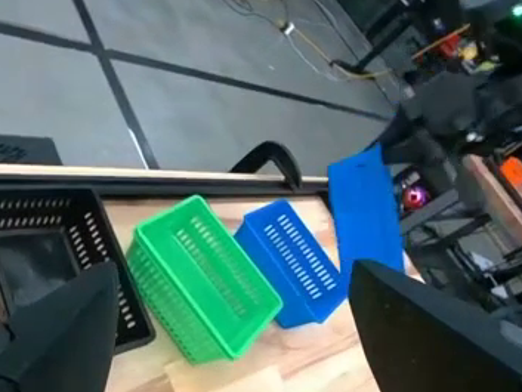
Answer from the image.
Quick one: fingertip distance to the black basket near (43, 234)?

14.5 inches

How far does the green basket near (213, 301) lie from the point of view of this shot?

21.2 inches

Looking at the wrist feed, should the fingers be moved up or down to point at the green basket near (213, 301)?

down

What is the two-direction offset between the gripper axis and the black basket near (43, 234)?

left: 5.9 inches, then down: 5.0 inches

